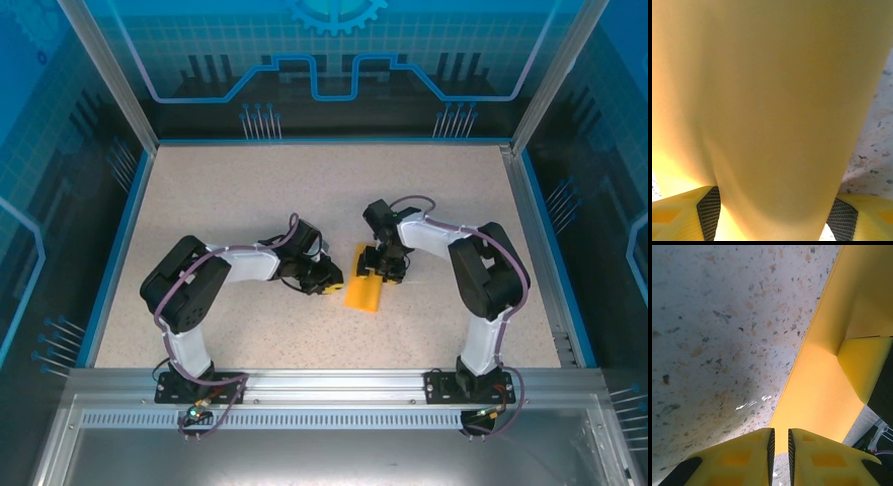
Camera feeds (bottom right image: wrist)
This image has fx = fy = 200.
* **Euclidean distance to the paper near 819,380 from fingertips (inches):** 2.2
